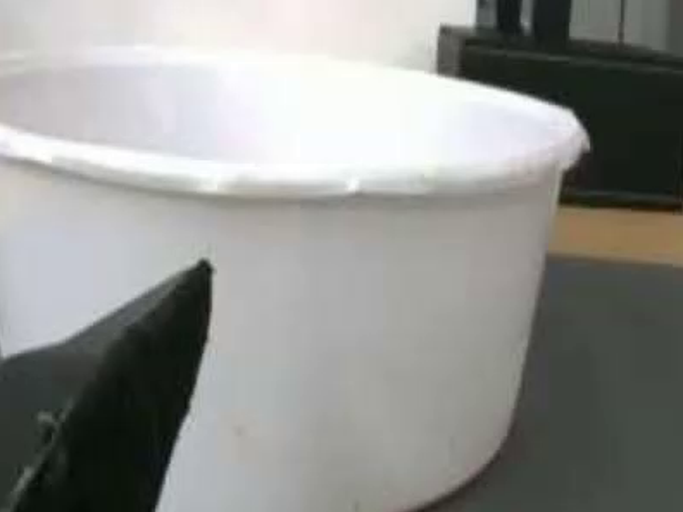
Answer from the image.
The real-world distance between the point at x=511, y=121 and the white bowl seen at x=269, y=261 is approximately sixteen centimetres.
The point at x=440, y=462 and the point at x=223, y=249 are ten centimetres apart.
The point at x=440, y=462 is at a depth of twenty-eight centimetres.
